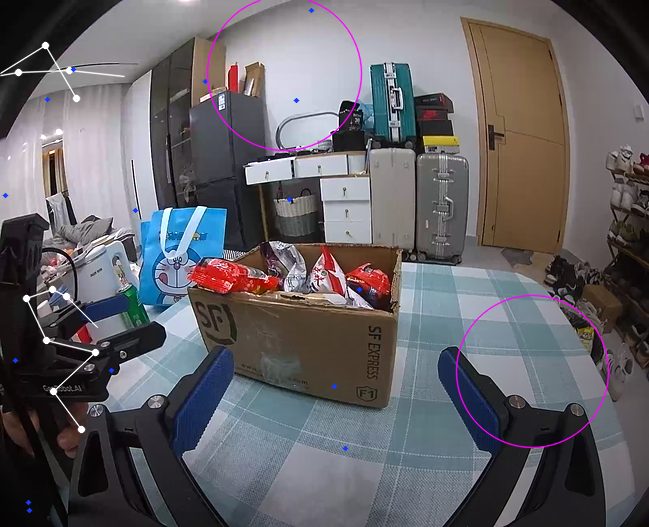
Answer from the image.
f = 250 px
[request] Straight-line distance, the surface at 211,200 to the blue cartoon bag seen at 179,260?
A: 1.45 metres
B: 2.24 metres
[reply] B: 2.24 metres
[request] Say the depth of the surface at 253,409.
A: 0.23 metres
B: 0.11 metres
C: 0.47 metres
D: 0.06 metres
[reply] A: 0.23 metres
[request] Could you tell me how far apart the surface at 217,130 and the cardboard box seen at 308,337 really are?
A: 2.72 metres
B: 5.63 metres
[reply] A: 2.72 metres
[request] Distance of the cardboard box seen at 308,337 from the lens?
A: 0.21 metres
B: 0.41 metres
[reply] A: 0.21 metres
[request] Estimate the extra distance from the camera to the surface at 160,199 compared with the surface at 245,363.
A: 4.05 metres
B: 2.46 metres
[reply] B: 2.46 metres
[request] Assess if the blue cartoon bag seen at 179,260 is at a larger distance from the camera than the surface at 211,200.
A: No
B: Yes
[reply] A: No
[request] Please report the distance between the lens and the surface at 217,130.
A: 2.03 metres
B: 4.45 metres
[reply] A: 2.03 metres
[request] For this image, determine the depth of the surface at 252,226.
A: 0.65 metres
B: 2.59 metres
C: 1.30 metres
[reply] B: 2.59 metres
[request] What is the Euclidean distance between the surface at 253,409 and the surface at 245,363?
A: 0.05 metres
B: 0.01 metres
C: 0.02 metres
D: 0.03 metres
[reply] A: 0.05 metres
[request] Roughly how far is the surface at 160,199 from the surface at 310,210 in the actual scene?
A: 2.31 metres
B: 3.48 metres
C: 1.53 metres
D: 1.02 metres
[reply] A: 2.31 metres
